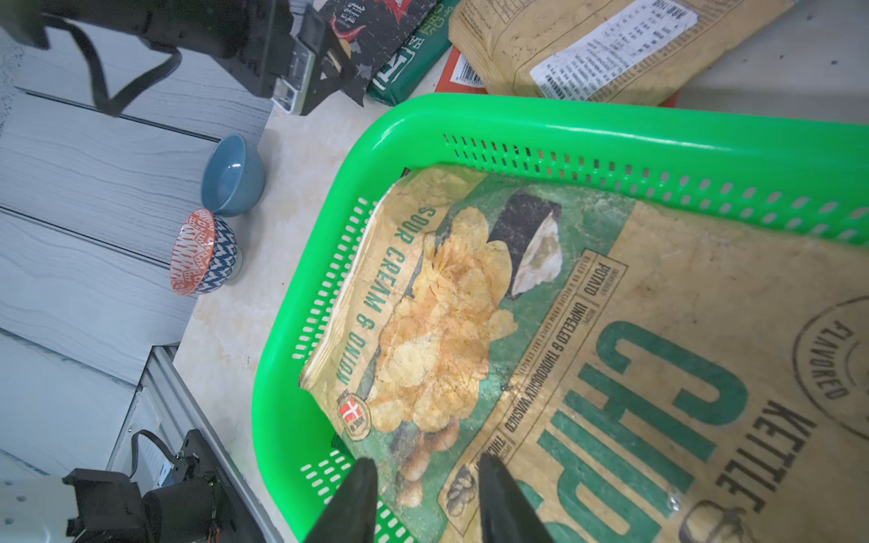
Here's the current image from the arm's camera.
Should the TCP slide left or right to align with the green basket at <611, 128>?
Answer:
Going by the photo, right.
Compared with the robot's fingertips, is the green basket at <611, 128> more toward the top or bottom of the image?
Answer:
The green basket at <611, 128> is closer to the top edge than the robot's fingertips.
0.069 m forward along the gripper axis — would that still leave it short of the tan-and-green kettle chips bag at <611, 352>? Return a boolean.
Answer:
false
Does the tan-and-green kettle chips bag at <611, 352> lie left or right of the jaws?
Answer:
Right, I think.
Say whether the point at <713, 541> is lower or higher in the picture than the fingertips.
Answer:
In the picture, the point at <713, 541> appears lower than the fingertips.
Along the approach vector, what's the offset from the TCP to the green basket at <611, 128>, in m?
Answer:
The green basket at <611, 128>: 0.09 m.
